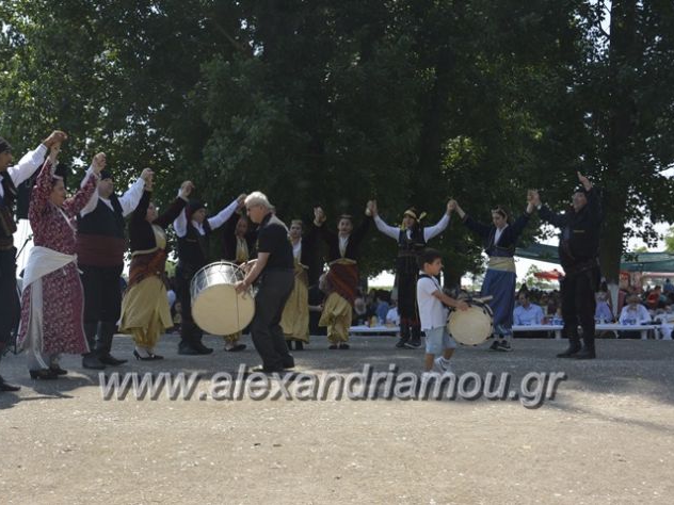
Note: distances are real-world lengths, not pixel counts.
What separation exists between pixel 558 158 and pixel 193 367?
12533mm

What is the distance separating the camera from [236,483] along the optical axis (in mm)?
5207

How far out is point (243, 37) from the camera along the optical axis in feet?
71.0

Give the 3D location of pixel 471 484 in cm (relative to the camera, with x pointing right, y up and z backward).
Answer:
(71, -122, -520)

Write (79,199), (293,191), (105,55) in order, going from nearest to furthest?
(79,199) < (293,191) < (105,55)

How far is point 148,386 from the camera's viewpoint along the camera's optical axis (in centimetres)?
866

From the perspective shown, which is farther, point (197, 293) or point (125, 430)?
point (197, 293)

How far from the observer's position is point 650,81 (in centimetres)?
1925

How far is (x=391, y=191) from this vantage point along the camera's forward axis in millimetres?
20911

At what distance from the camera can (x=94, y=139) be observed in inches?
923

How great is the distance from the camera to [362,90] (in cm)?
1960

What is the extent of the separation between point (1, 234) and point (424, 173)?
15932mm

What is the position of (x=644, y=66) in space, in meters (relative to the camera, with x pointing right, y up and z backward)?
(6.01, 3.64, -19.34)

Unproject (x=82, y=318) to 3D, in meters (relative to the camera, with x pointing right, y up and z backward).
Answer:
(-2.35, -0.61, -9.07)

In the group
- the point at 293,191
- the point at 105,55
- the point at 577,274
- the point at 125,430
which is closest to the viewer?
the point at 125,430

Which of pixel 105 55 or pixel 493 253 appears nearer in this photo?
pixel 493 253

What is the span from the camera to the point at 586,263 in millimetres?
11726

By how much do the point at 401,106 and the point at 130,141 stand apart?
664cm

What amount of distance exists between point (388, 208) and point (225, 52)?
5066mm

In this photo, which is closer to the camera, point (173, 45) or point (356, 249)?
point (356, 249)

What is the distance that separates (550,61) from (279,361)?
1406cm

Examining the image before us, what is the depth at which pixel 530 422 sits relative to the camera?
689cm

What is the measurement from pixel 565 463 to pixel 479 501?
3.19 ft
